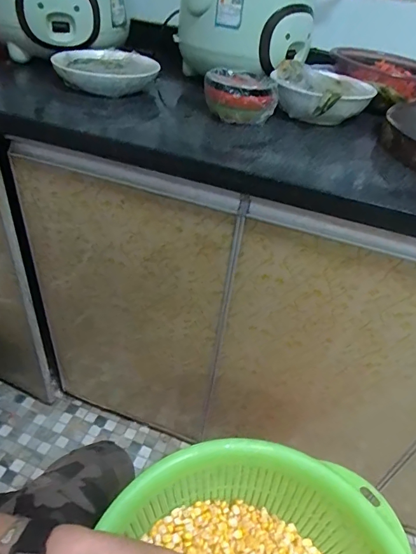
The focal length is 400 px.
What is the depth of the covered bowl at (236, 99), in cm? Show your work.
Edges: (204, 95), (277, 95)
Physical span ≈ 11.9 cm
Apparent span = 277 - 204 = 73 px
Distance from the camera = focal length * physical span / apparent span = 400 * 11.9 / 73 = 65.2 cm
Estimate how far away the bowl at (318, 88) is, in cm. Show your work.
Edges: (270, 74), (369, 104)
Physical span ≈ 18.0 cm
Apparent span = sqrt((369 - 270)^2 + (104 - 74)^2) = 103 px
Distance from the camera = focal length * physical span / apparent span = 400 * 18.0 / 103 = 69.9 cm
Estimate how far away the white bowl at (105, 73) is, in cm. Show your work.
Edges: (53, 68), (160, 68)
Physical span ≈ 19.8 cm
Apparent span = 160 - 53 = 107 px
Distance from the camera = focal length * physical span / apparent span = 400 * 19.8 / 107 = 74.0 cm
